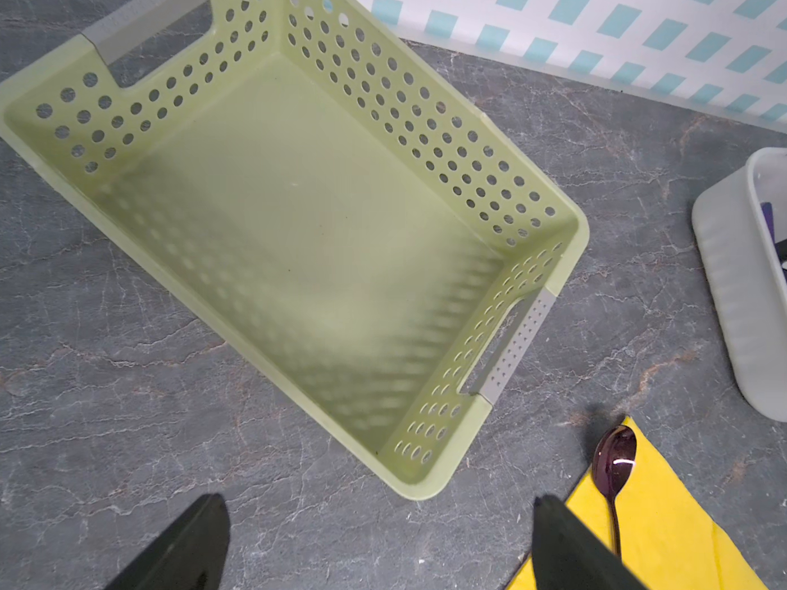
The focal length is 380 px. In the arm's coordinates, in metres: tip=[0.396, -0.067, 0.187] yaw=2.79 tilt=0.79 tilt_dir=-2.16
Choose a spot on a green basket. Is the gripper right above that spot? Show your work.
Green basket: pixel (518, 223)
Where the gripper would land: (314, 461)
Offset right in the picture ≈ 0.146 m
Offset up in the picture ≈ 0.161 m
Picture right, in the arm's axes = (cos(yaw), sin(yaw)) = (cos(2.79), sin(2.79)) = (-0.939, 0.344)
Picture up, in the arm's axes = (-sin(yaw), cos(yaw)) = (-0.344, -0.939)
Move = offset right · picture right + offset up · picture up = 0.146 · (-0.939, 0.344) + 0.161 · (-0.344, -0.939) = (-0.192, -0.101) m
New position = tip + move = (0.396, -0.067) + (-0.192, -0.101) = (0.204, -0.168) m
Distance to move = √((-0.192)² + (-0.101)²) = 0.217 m
Lined up (within 0.02 m)? 0.217 ≥ 0.02, so no
